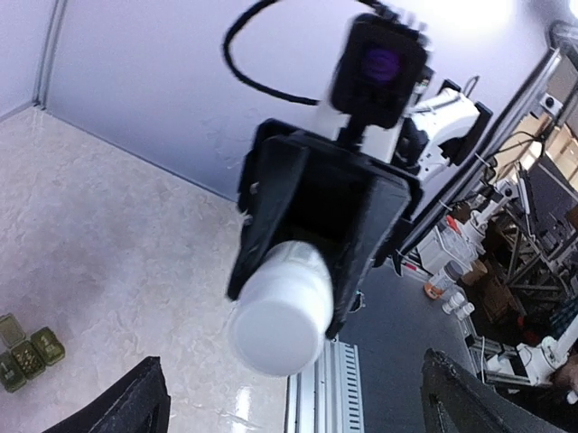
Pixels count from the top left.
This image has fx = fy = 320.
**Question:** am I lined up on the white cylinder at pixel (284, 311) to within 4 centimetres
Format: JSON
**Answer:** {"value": true}

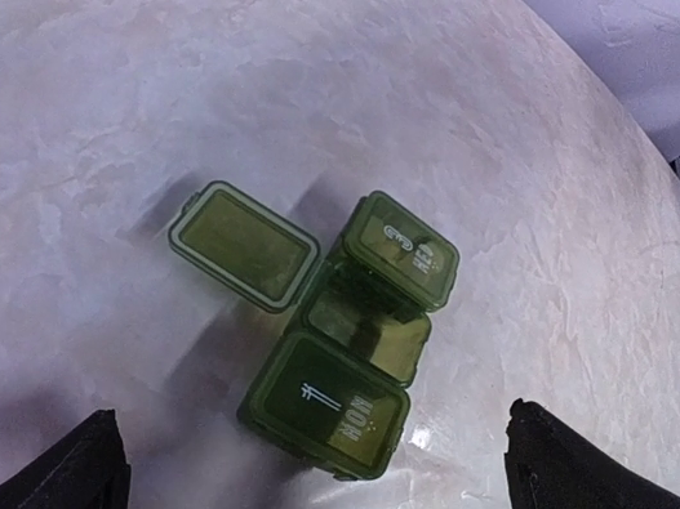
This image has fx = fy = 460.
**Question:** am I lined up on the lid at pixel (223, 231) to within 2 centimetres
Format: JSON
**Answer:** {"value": false}

